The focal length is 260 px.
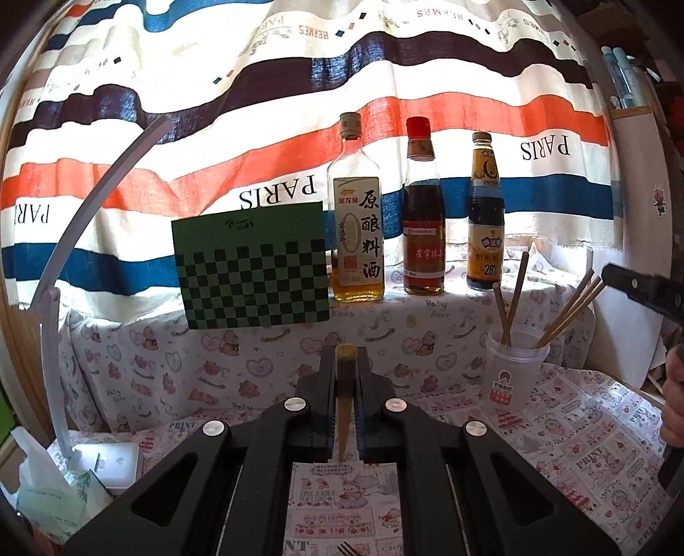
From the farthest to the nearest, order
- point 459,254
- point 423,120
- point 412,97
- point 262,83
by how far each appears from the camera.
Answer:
point 459,254, point 412,97, point 423,120, point 262,83

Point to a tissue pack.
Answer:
(47, 496)

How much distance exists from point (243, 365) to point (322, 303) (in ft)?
0.46

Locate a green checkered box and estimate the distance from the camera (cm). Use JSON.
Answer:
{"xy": [252, 274], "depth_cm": 27.1}

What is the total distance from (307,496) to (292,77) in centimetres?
51.3

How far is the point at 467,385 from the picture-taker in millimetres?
365

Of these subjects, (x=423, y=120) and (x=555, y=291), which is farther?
(x=555, y=291)

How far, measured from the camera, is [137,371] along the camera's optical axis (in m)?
0.31

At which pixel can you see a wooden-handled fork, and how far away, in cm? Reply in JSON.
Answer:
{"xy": [344, 402], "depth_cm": 10.8}

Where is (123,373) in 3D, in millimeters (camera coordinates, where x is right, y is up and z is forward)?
(-358, -145, 305)

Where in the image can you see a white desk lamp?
(56, 325)

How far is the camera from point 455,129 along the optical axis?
0.32m

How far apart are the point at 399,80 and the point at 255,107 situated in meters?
0.23

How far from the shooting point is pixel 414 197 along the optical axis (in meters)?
0.33

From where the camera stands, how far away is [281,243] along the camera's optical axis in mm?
266

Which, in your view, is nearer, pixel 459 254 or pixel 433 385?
pixel 433 385

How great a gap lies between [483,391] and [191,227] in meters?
0.44

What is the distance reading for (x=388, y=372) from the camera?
0.35m

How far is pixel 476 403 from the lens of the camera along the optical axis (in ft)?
1.04

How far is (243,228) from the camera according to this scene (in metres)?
0.26

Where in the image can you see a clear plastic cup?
[515,372]

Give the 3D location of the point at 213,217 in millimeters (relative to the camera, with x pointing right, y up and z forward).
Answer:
(-134, 72, 249)
